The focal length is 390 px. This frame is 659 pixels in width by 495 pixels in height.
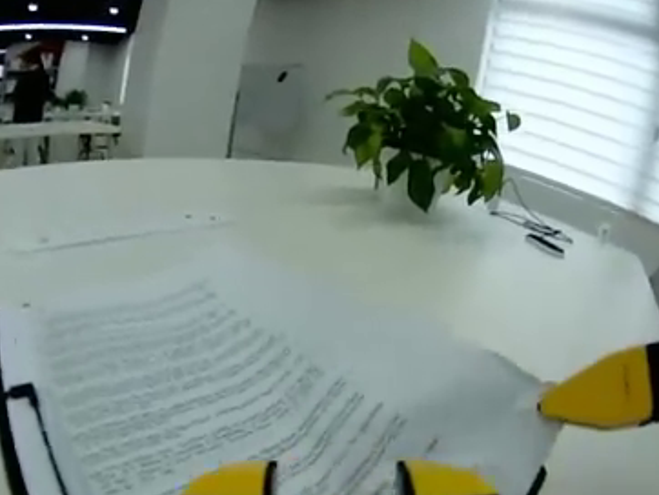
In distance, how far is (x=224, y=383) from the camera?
0.193 m

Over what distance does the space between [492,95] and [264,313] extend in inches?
95.38

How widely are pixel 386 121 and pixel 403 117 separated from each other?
0.113ft

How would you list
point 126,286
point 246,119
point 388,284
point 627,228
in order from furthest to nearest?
point 246,119 → point 627,228 → point 388,284 → point 126,286

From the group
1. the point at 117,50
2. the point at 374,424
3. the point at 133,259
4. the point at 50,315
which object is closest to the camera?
the point at 374,424

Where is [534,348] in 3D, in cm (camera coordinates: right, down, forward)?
(19.3, 9.2, 31.4)

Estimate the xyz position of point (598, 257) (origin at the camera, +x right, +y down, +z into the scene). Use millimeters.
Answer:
(774, 10, 909)

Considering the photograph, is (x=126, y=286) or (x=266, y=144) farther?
(x=266, y=144)

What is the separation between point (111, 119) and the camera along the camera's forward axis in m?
4.241

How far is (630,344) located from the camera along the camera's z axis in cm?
36.2

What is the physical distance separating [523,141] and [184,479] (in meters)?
2.431

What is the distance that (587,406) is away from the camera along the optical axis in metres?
0.106

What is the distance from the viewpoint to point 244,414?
17.4cm

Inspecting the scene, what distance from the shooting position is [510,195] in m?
2.126

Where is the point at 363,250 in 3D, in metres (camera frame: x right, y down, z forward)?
(0.043, 0.003, 0.494)

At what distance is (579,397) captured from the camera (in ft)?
0.361

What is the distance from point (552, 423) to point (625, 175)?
2270 mm

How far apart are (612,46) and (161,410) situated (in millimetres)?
2613

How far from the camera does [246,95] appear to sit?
340.3 centimetres

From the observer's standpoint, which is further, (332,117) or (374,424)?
(332,117)

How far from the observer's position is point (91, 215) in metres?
0.439

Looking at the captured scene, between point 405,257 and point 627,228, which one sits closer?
point 405,257

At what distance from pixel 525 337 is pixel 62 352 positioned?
1.262 ft
